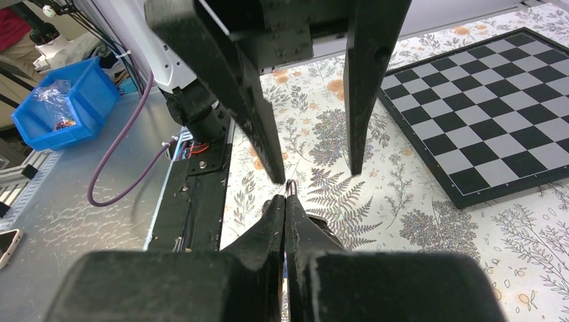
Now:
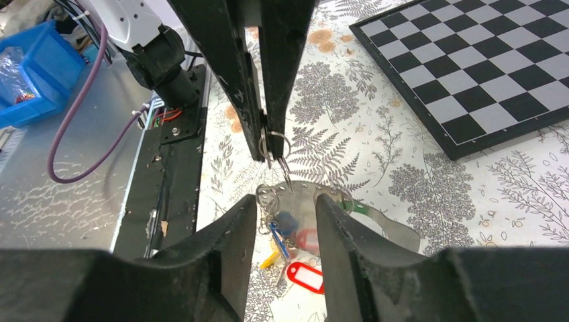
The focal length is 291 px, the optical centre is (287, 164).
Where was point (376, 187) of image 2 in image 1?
[387, 229]
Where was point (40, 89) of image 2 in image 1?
[81, 117]
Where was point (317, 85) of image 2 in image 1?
[334, 130]
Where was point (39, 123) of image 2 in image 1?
[74, 147]
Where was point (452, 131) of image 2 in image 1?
[459, 182]
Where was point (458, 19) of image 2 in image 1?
[465, 79]
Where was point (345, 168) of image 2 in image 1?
[360, 209]
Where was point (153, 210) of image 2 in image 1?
[179, 238]
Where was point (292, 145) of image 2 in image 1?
[310, 185]
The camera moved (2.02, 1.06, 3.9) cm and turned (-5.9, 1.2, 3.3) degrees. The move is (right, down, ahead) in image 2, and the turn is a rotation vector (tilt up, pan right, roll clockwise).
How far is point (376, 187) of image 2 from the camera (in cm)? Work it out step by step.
Same point in image 1: (387, 229)
Lens distortion: small
Corrected for the turn = (387, 229) rotated by (5.9, -1.2, -3.3) degrees = (381, 192)
Disparity in x = 381 - 376 = 5 px, too small to triangulate
Depth ≈ 34.8 cm
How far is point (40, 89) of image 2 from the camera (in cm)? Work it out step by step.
Same point in image 1: (81, 117)
Lens distortion: small
Corrected for the turn = (81, 117) rotated by (5.9, -1.2, -3.3) degrees = (64, 97)
Disparity in x = 64 - 40 = 24 px
Pixels from centre = 64 - 287 = -223 px
Depth = (focal length * move right - pixels from centre * move ahead) / disparity = (291 * 2.02 - (-223) * 3.9) / 24 = (587.82 - (-869.7)) / 24 = 1457.52 / 24 = 60.7 cm
